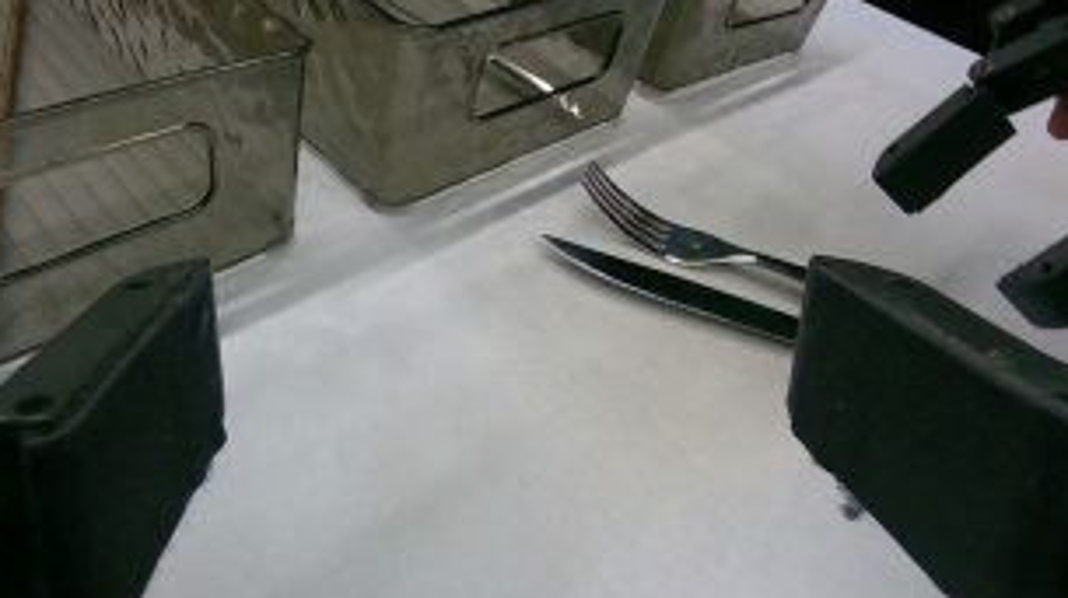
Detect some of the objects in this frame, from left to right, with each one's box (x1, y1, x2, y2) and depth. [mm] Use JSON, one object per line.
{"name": "silver table knife", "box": [546, 234, 798, 343], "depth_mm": 274}
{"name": "silver fork", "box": [581, 161, 805, 283], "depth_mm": 297}

